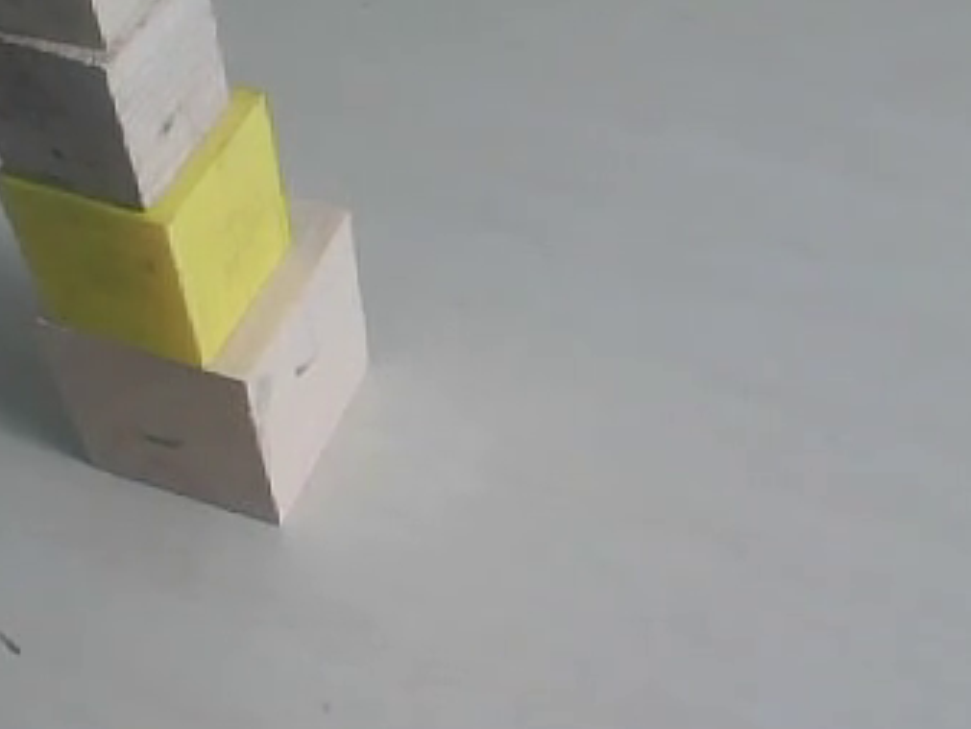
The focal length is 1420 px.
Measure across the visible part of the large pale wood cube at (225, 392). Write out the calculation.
Actual size ≈ 11.3 cm
Edge pixels: (88, 457), (364, 328)
Size in pixels = sqrt((364 - 88)^2 + (457 - 328)^2) = 305 px
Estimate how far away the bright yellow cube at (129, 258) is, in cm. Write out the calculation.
Actual size ≈ 8.1 cm
Edge pixels: (41, 289), (283, 206)
Size in pixels = sqrt((283 - 41)^2 + (289 - 206)^2) = 256 px
Distance = focal length * actual size / size in pixels = 1420 * 8.1 / 256 = 44.9 cm
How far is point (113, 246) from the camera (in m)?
0.416
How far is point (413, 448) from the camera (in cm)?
52.4
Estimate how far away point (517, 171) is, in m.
0.597
